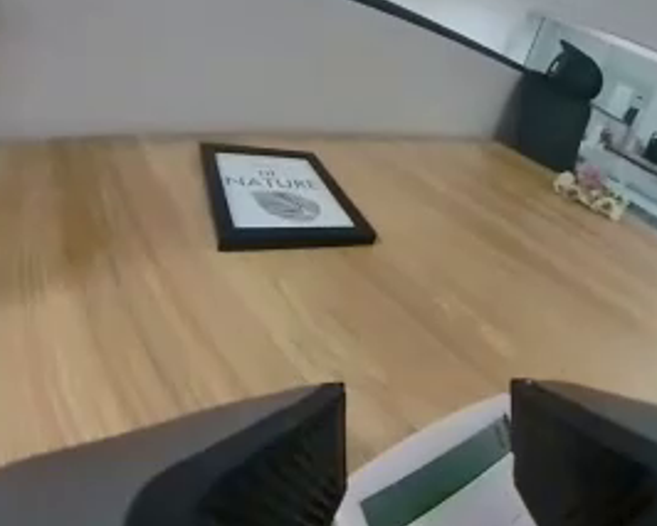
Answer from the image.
Prompt: Say whether point (492, 463) sits closer to the lens than point (149, 20) does. Answer yes or no.
Response: yes

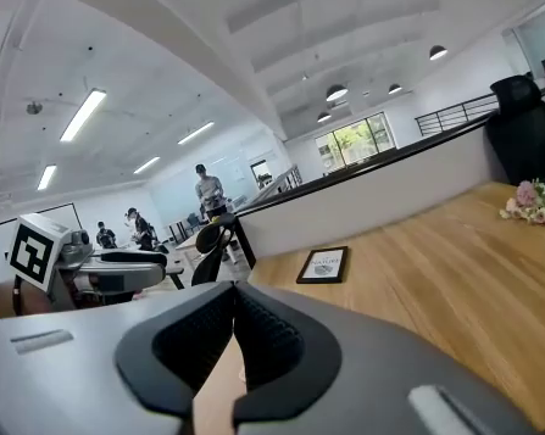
Prompt: Say whether point (279, 268) sits closer to the lens than point (170, 144) does. Answer yes or no.
Response: yes

